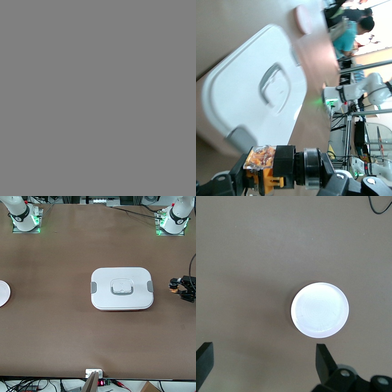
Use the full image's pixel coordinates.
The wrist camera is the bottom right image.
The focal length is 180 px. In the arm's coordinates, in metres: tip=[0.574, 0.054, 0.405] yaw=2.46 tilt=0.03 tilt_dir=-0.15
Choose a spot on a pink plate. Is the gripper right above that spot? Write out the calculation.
Pink plate: pixel (320, 309)
Where the gripper would land: (275, 286)
Offset right in the image ~ 0.144 m
Offset up in the image ~ -0.078 m
Image right, in the arm's axes = (cos(yaw), sin(yaw)) = (cos(2.46), sin(2.46)) = (-0.777, 0.630)
Image up, in the arm's axes = (-sin(yaw), cos(yaw)) = (-0.630, -0.777)
Move = offset right * image right + offset up * image up = 0.144 * (-0.777, 0.630) + (-0.078) * (-0.630, -0.777) = (-0.063, 0.151) m
Target = tip + move = (0.574, 0.054) + (-0.063, 0.151) = (0.511, 0.205) m
Distance to move = sqrt((-0.063)**2 + 0.151**2) = 0.164 m
Lined up (within 0.02 m)? 0.164 >= 0.02, so no
